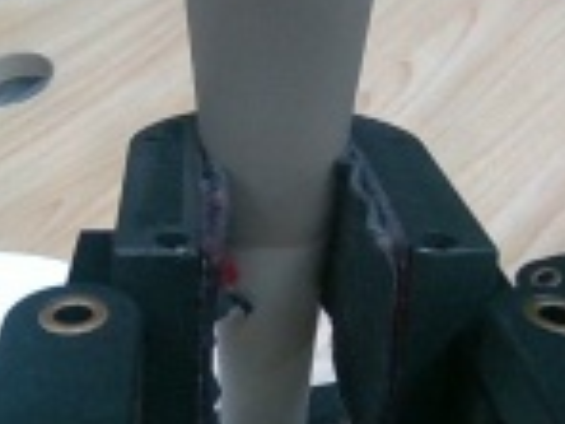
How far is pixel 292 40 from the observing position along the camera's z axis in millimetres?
79

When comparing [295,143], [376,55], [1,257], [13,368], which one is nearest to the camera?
[13,368]

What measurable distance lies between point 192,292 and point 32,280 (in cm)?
27.9

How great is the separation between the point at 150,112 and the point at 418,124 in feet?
0.444

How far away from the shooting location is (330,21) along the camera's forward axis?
0.078 m

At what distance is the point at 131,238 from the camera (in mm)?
77

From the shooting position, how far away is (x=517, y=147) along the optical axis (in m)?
0.397

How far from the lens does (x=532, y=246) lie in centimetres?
35.6

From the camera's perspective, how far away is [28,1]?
511 mm

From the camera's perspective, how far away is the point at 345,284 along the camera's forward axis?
94 millimetres

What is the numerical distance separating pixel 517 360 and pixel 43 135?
380 mm

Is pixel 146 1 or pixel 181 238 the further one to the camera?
pixel 146 1

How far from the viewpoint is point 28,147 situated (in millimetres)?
413

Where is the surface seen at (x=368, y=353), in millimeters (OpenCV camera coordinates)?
(8, 14, 88)

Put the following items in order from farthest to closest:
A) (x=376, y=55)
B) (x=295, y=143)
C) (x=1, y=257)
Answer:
(x=376, y=55)
(x=1, y=257)
(x=295, y=143)

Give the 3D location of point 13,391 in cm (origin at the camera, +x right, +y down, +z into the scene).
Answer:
(-2.1, 1.4, 6.2)

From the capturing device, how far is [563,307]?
0.077 meters

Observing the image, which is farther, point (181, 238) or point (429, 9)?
point (429, 9)

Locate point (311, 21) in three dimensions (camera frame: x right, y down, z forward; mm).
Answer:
(3, -18, 77)

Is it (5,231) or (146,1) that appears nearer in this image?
(5,231)

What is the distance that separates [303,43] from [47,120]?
0.373m

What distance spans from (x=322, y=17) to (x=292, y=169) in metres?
0.019

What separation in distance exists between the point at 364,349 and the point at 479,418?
0.014 m
